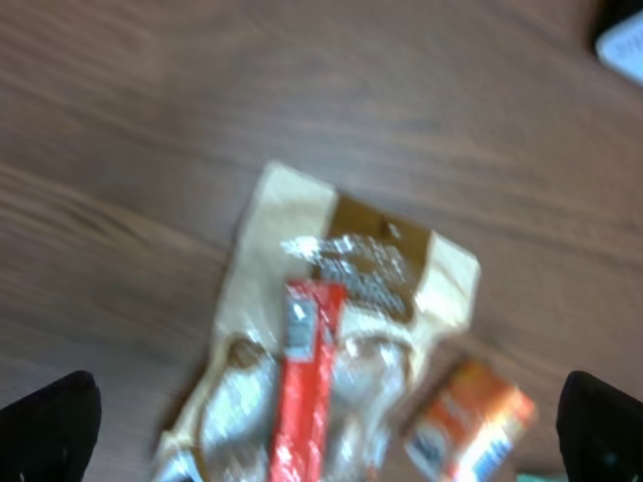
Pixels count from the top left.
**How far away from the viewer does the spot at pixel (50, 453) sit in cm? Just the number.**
7.9

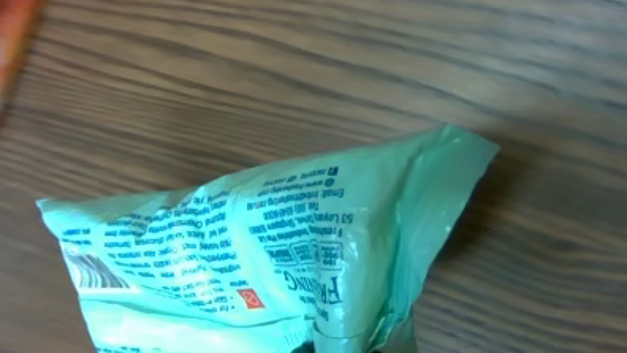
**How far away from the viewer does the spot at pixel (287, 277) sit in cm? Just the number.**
10.4

